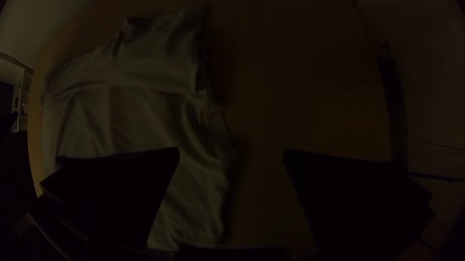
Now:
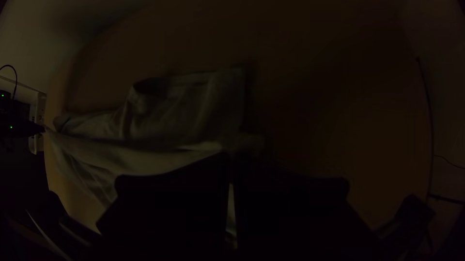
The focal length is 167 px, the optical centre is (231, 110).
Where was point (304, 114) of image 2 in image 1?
[247, 33]
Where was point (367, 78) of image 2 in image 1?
[302, 16]
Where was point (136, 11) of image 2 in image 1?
out of view
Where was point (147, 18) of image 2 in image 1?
out of view
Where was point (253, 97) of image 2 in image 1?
[210, 24]
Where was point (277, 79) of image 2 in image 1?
[228, 14]
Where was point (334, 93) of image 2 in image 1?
[271, 22]
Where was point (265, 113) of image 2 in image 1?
[218, 33]
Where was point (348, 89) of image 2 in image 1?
[283, 20]
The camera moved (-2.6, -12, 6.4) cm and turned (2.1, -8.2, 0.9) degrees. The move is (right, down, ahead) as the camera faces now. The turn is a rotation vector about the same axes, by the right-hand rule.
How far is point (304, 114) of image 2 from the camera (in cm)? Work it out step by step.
In image 1: (247, 33)
Lens distortion: too large to triangulate
Estimated depth ≈ 18.0 cm
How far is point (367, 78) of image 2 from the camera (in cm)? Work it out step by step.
In image 1: (302, 16)
Lens distortion: too large to triangulate
Estimated depth ≈ 16.7 cm
